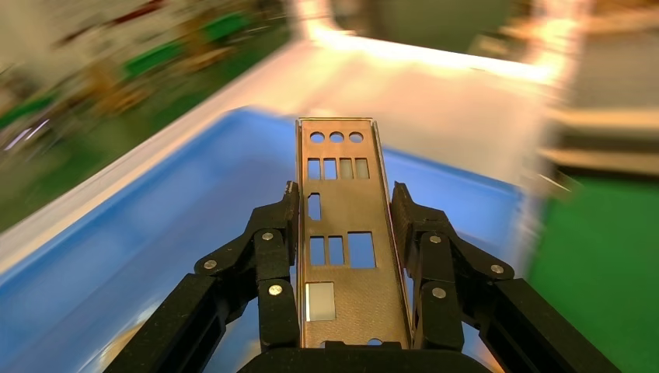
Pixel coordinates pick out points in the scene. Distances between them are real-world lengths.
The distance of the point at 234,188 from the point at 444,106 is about 33.9 centimeters.
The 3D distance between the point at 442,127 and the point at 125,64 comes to 280.6 centimeters.
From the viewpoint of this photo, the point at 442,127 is 48.8 centimeters away.
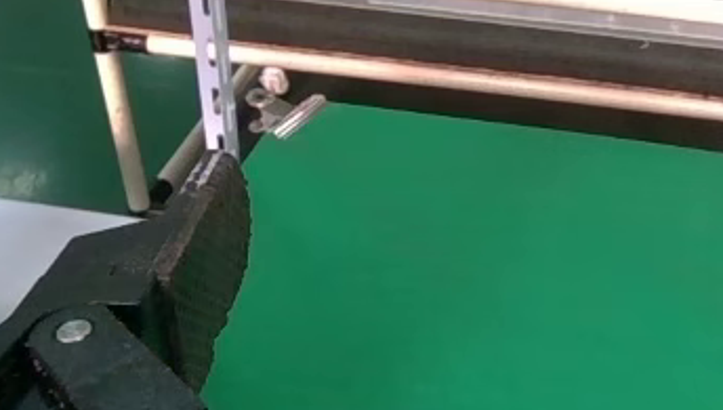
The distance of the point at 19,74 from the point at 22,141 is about 31.7 centimeters.
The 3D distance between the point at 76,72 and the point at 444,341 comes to 209.9 centimeters.
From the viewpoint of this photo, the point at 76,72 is 250.7 centimeters away.
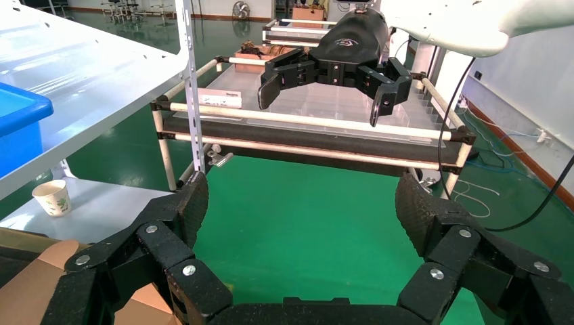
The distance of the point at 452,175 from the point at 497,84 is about 257.9 centimeters.
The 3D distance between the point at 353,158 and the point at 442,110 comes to 44.9 centimeters.
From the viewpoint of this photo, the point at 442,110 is 113.9 centimeters away.
